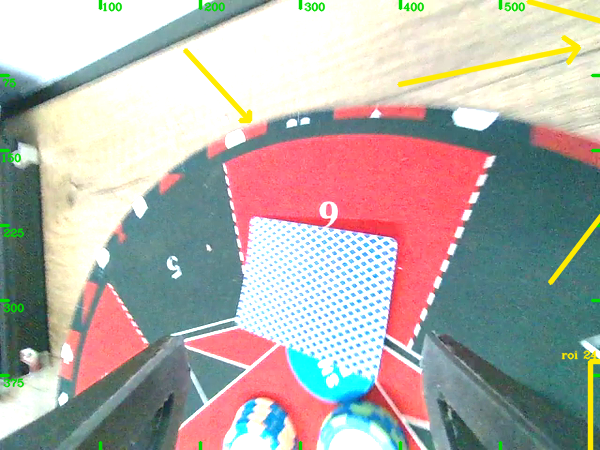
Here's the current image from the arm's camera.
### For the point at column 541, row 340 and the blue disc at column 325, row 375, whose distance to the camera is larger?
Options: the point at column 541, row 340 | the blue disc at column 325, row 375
the blue disc at column 325, row 375

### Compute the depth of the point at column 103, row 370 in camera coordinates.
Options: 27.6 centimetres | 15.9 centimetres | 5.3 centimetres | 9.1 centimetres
27.6 centimetres

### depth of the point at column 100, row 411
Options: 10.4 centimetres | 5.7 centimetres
5.7 centimetres

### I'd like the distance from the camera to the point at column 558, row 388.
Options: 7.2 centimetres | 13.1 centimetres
13.1 centimetres

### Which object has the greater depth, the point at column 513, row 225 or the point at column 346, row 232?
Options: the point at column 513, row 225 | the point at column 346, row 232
the point at column 346, row 232

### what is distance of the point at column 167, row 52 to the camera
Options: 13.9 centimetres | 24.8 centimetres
24.8 centimetres

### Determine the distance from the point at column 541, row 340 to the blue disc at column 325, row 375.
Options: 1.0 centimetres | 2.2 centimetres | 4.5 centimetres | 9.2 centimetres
9.2 centimetres

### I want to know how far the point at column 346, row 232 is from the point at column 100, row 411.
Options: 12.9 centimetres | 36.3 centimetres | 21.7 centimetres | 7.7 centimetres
12.9 centimetres

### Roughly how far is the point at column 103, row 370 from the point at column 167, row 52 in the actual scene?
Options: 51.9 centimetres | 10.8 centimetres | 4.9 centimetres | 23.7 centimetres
23.7 centimetres

